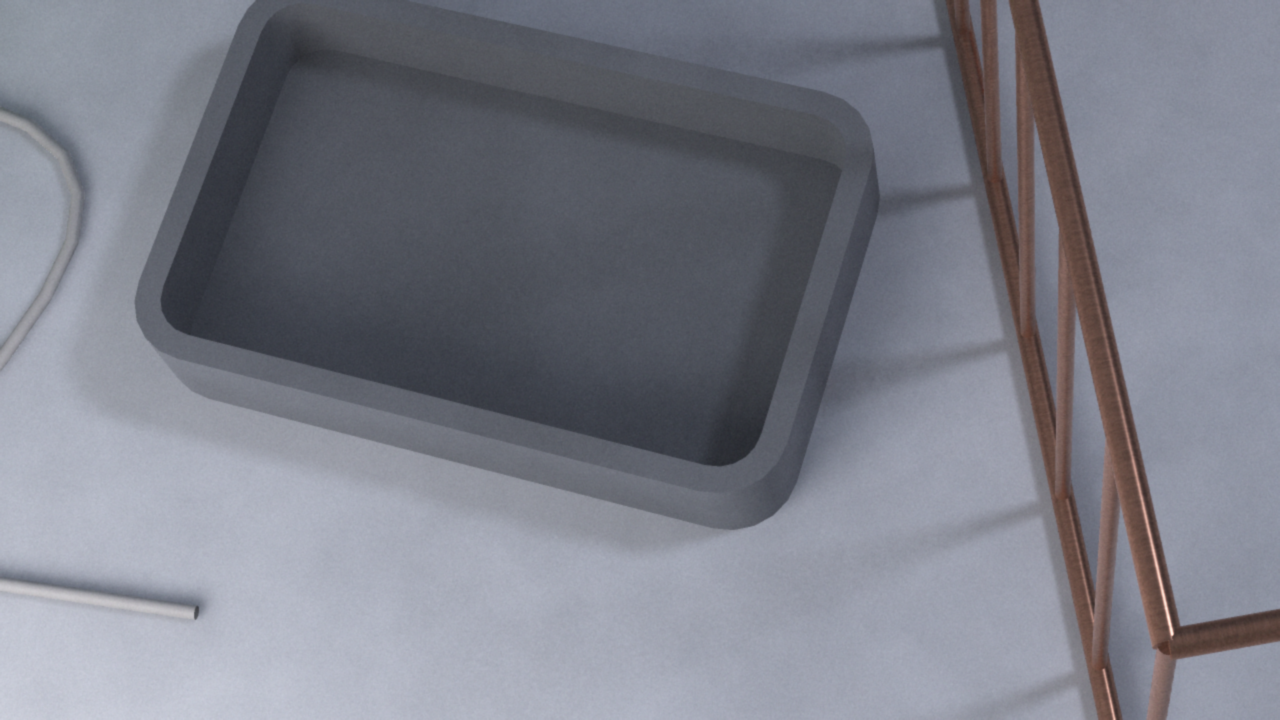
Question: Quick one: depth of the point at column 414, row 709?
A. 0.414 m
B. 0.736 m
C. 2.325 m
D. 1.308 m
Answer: B.

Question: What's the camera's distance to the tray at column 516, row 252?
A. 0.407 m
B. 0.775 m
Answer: B.

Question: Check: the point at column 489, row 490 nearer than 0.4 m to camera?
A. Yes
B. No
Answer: B.

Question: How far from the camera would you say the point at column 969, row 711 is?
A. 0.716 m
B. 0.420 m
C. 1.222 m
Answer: A.

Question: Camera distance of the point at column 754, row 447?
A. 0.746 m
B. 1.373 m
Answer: A.

